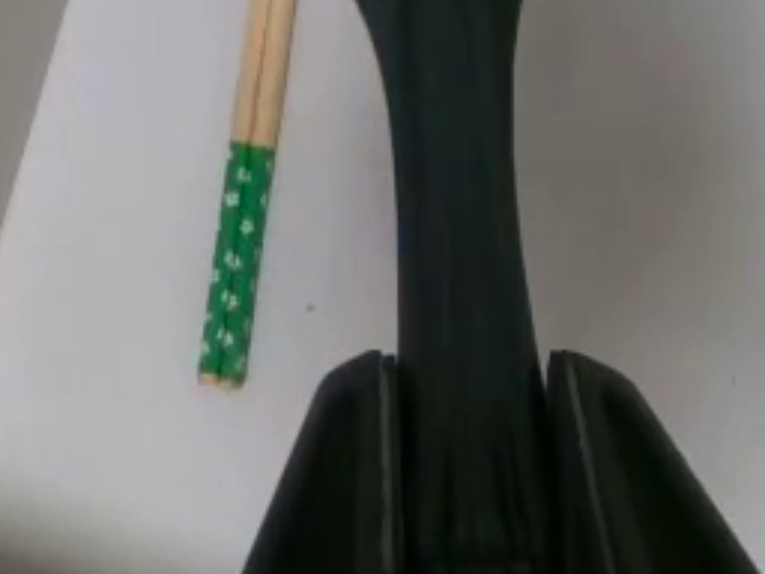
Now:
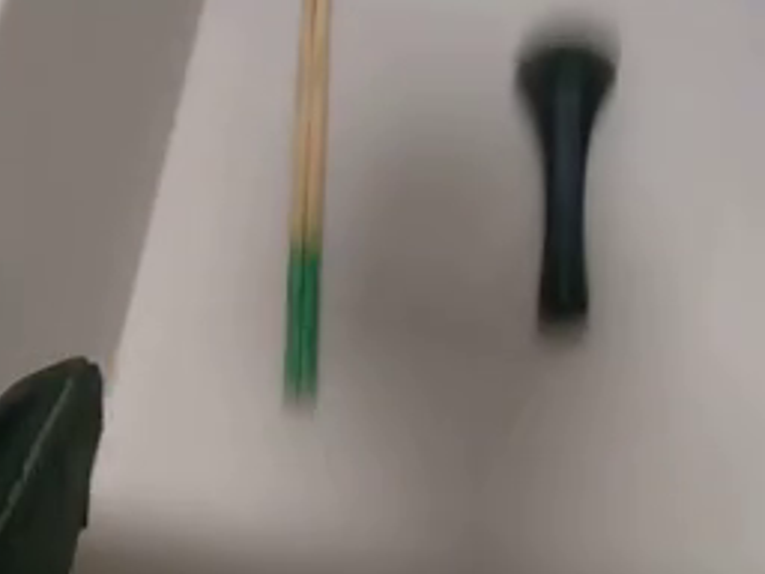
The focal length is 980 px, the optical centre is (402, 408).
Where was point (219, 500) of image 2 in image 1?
[109, 497]
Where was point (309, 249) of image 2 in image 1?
[258, 143]
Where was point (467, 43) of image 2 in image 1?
out of view
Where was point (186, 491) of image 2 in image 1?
[67, 478]
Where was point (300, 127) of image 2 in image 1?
out of view
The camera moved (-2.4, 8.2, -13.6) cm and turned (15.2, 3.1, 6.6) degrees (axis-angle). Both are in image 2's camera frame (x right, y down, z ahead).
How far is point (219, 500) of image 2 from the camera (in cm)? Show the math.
Same point in image 1: (109, 497)
Lens distortion: small
Corrected for the turn = (109, 497) rotated by (-15.2, -3.1, -6.6) degrees = (57, 817)
Parallax in y = 817 - 500 = 317 px
Pixels from centre = 817 - 408 = 409 px
Depth = (focal length * move down - pixels from centre * move ahead) / parallax = (980 * 8.2 - 409 * (-13.6)) / 317 = (8036 - (-5562.4)) / 317 = 13598.4 / 317 = 42.9 cm
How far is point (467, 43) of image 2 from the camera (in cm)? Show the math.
Same point in image 1: out of view, so can't triangulate
Depth by eye ~ 46.2 cm
